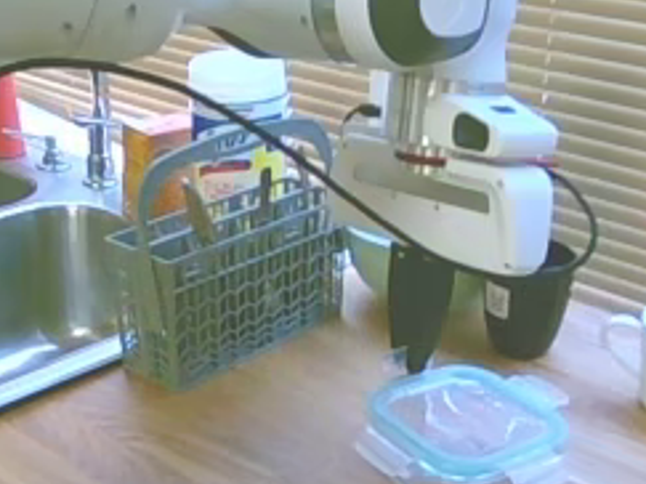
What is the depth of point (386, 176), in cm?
78.7
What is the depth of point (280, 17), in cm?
66.5
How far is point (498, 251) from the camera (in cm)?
70.7
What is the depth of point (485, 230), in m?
0.715
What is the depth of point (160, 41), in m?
0.494
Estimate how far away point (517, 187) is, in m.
0.686
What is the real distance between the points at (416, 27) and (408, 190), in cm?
16.2
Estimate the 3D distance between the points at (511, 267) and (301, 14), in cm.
21.6
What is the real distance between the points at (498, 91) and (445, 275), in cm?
13.7
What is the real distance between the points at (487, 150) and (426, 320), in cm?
15.3
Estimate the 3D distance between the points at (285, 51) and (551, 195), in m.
0.205
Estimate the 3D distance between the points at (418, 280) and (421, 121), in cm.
12.4
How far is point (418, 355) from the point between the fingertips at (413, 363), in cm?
1.6
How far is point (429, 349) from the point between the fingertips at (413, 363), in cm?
1.8
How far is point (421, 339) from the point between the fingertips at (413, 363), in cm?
2.9
